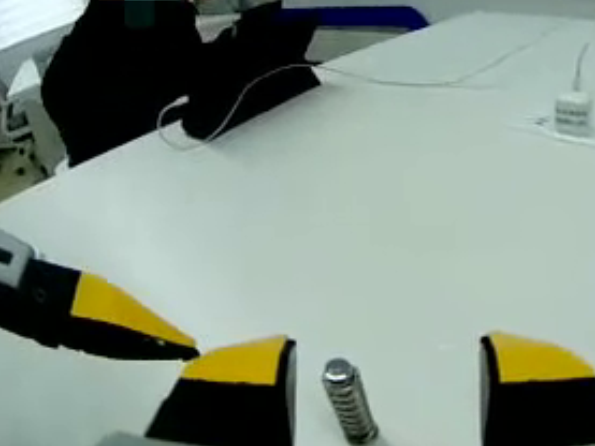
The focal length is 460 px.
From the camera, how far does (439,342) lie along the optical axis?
244 millimetres

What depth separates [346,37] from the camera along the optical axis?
326.5 cm

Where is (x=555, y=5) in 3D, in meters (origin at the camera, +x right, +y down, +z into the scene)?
(1.274, -1.064, 1.791)

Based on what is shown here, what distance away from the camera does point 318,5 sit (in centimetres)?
333.4

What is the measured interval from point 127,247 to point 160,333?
27.8 centimetres

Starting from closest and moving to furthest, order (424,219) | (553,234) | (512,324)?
(512,324), (553,234), (424,219)

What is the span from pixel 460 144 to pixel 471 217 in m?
0.132

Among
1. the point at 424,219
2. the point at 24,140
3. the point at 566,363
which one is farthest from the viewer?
the point at 24,140

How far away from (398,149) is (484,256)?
196 millimetres

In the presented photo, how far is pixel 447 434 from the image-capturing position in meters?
0.195

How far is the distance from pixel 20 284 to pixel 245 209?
0.949ft

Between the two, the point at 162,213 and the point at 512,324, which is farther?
the point at 162,213

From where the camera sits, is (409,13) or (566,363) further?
(409,13)

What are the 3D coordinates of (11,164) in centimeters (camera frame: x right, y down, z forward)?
(-246.6, -34.0, 328.8)

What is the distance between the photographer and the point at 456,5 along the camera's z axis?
229.9 centimetres

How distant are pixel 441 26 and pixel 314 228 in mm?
778

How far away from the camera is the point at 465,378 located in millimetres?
219

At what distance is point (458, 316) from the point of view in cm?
25.4

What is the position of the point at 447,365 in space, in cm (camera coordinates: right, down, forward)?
(7.7, 8.1, 22.9)

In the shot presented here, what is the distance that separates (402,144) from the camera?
461mm

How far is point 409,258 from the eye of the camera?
12.26 inches

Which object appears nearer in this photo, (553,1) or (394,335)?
(394,335)

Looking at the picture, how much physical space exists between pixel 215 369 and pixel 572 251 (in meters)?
0.264
